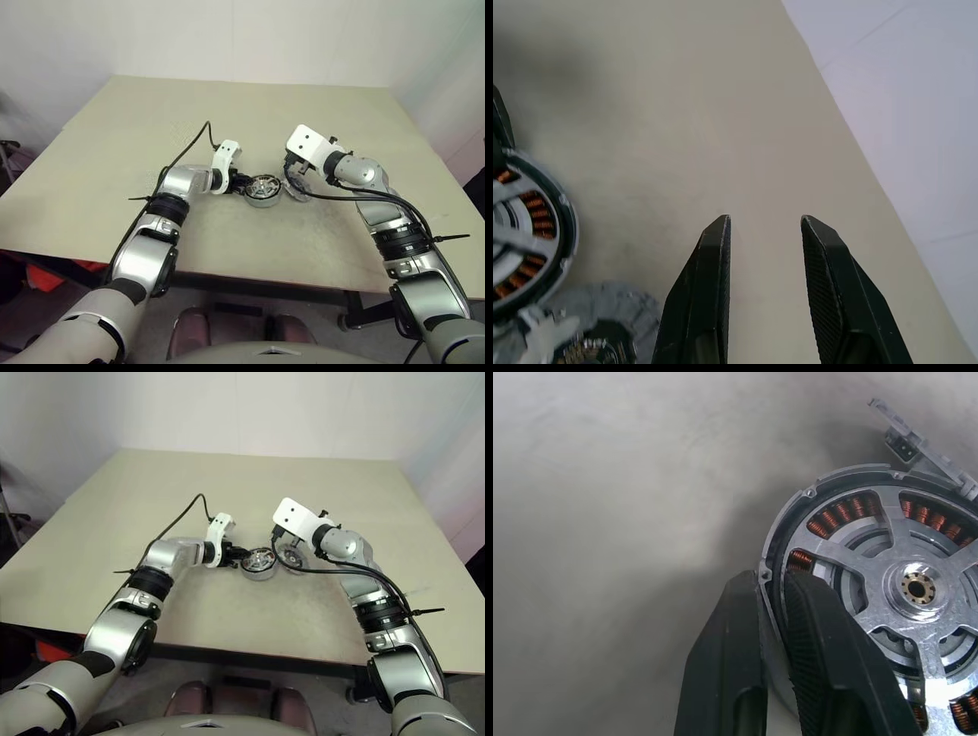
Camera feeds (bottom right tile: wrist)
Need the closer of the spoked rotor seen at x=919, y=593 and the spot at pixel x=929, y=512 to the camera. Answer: The spoked rotor seen at x=919, y=593 is closer.
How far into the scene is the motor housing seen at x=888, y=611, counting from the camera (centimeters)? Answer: I'd say 9.8 cm.
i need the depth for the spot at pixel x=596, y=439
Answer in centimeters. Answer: It's 13.0 cm away.
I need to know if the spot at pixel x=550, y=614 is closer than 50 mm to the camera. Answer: no
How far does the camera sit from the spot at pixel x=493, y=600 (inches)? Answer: Estimated at 3.8 in.
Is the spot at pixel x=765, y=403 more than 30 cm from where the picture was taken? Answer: no
